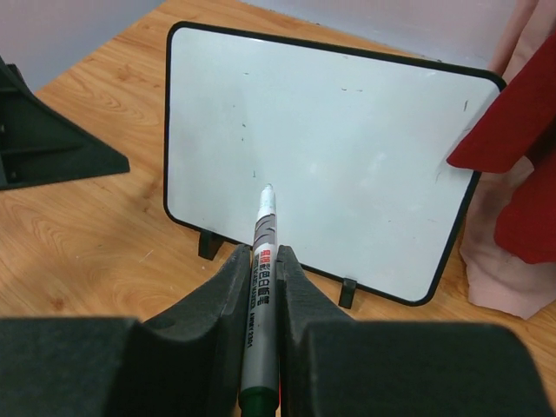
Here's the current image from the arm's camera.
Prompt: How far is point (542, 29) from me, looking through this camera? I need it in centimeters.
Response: Roughly 26.0 centimetres from the viewpoint.

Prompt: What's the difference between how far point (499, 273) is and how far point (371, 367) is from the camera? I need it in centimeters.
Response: 33.7 centimetres more distance.

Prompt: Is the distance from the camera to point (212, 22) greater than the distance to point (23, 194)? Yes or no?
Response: Yes

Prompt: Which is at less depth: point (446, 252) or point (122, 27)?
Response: point (446, 252)

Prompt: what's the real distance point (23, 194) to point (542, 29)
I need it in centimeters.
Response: About 59.2 centimetres, straight-line.

